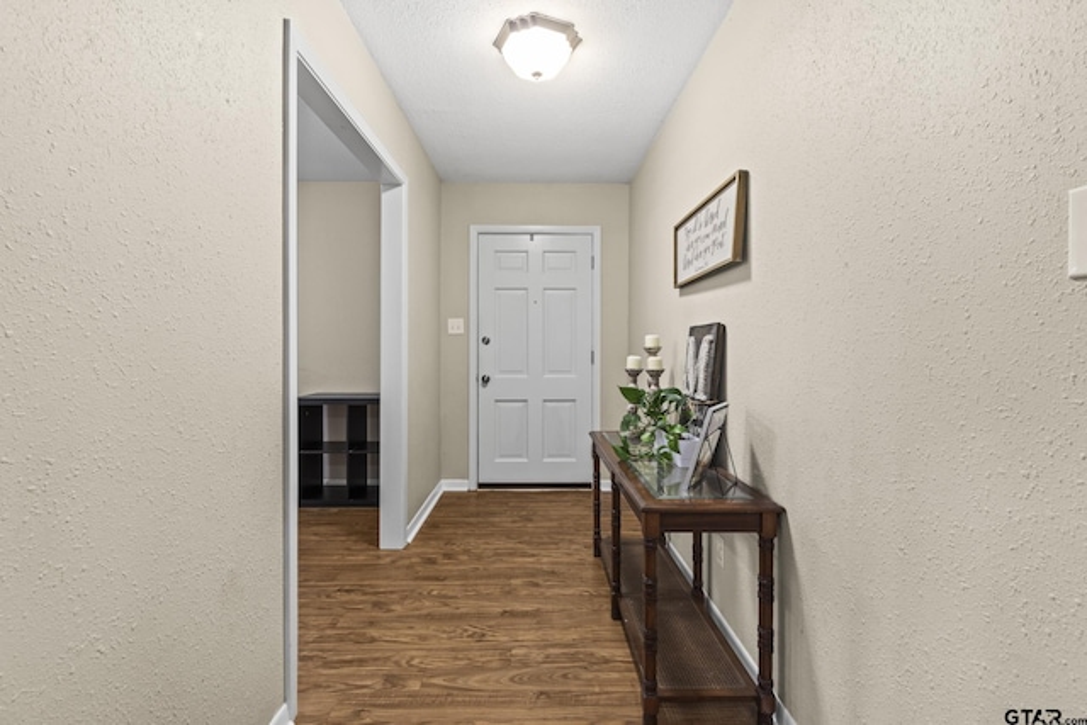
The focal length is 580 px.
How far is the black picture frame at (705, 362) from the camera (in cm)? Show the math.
Endpoints: (707, 323), (703, 401)
True size ≈ 30.7 cm
Size in pixels = sqrt((707 - 703)^2 + (401 - 323)^2) = 78 px
Distance = focal length * true size / size in pixels = 580 * 30.7 / 78 = 228.3 cm
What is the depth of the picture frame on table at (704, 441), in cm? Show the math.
Endpoints: (721, 402), (692, 490)
True size ≈ 29.1 cm
Size in pixels = sqrt((721 - 692)^2 + (490 - 402)^2) = 93 px
Distance = focal length * true size / size in pixels = 580 * 29.1 / 93 = 181.5 cm
